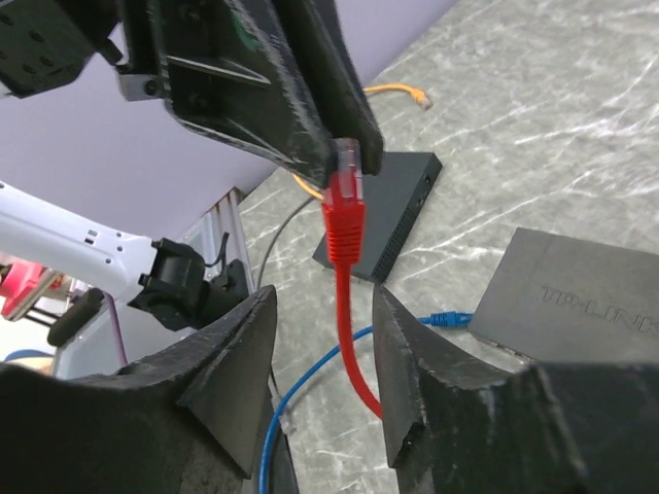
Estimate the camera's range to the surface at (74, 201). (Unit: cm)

Maybe 69.2 centimetres.

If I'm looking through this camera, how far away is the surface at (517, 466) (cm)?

Around 3.5 centimetres.

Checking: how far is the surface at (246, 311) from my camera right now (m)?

Approximately 0.114 metres.

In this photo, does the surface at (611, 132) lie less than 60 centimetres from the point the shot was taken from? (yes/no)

yes

